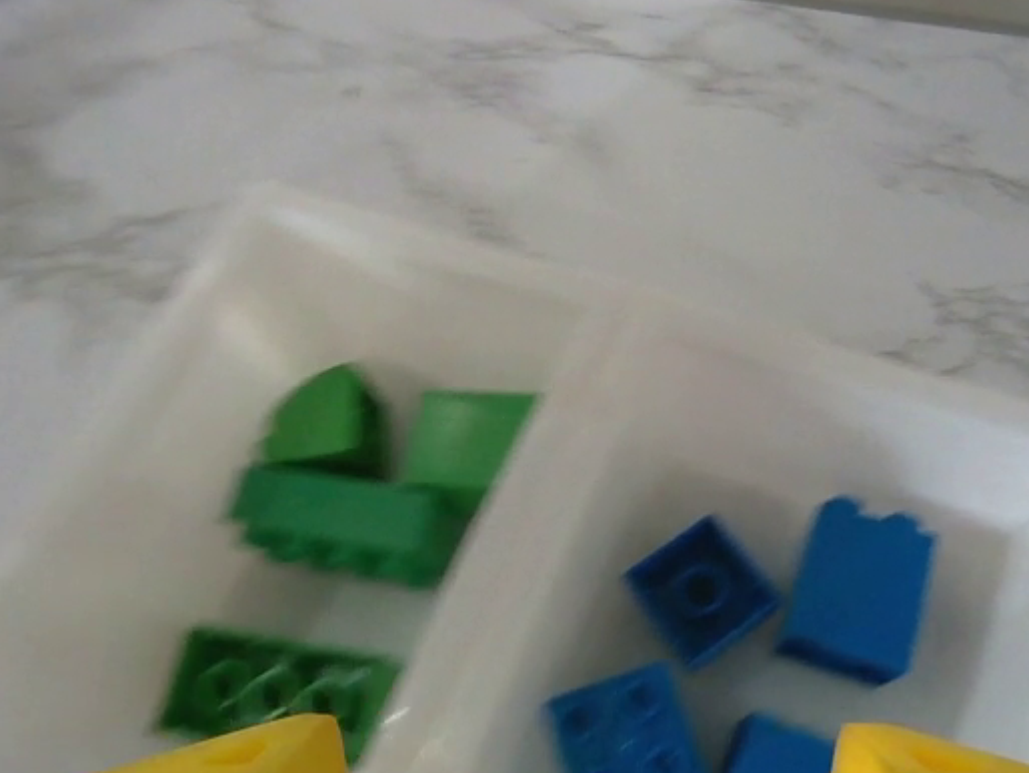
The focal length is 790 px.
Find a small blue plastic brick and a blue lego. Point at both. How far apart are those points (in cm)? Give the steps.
Small blue plastic brick: at (627, 745), depth ~ 18.9 cm
Blue lego: at (853, 619), depth ~ 20.1 cm
Difference across the image ~ 6.5 cm
Depth difference = 20.1 - 18.9 = 1.2 cm
Straight-line distance = sqrt(difference across the image**2 + depth difference**2) = sqrt(6.5**2 + 1.2**2) = 6.6 cm
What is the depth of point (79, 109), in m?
0.37
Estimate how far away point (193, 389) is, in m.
0.22
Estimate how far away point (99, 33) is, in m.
0.39
